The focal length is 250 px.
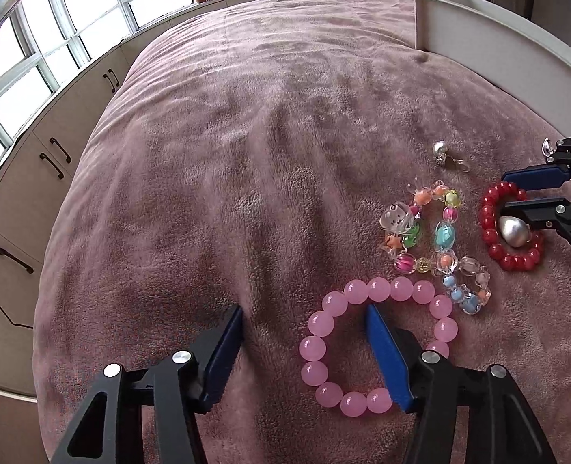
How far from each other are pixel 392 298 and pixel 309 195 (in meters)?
0.070

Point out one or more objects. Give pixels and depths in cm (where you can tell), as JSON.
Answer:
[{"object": "pink bead bracelet", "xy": [335, 305]}, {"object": "mauve plush blanket", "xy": [260, 170], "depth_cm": 15.1}]

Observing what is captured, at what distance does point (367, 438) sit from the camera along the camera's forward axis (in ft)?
0.252

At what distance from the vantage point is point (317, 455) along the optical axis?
0.074 m

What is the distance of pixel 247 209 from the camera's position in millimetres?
138

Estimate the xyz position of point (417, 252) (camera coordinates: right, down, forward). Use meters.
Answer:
(0.068, 0.010, 0.115)

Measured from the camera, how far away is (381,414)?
8.3 centimetres

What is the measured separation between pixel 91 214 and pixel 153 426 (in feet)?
0.539

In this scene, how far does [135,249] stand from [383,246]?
14.4 cm

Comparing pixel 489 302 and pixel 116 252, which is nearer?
pixel 489 302

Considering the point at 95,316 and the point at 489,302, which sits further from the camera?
the point at 95,316

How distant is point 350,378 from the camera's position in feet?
0.310

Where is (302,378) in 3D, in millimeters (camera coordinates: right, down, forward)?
(7, 63, 95)

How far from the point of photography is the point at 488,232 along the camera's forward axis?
112mm

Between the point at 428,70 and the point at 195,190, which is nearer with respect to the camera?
the point at 195,190

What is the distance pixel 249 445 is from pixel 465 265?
139 millimetres

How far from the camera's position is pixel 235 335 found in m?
0.097

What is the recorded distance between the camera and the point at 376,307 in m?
0.101
